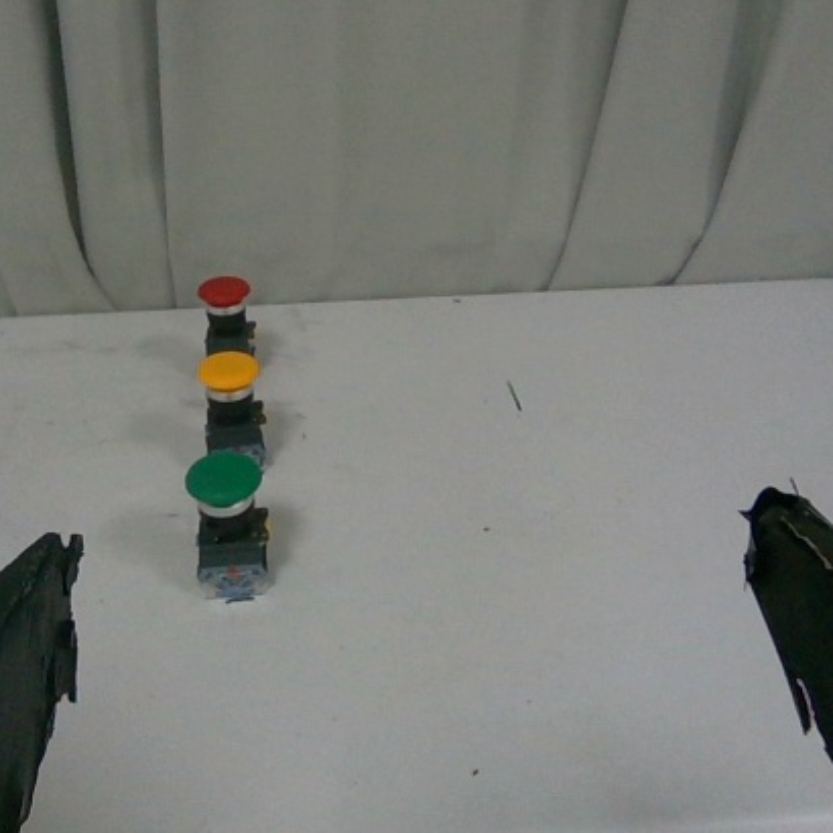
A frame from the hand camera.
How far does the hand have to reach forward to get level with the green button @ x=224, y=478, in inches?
Around 9.8 inches forward.

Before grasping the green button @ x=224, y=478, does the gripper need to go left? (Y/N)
Y

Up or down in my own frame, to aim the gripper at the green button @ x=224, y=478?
It's down in the gripper's frame.

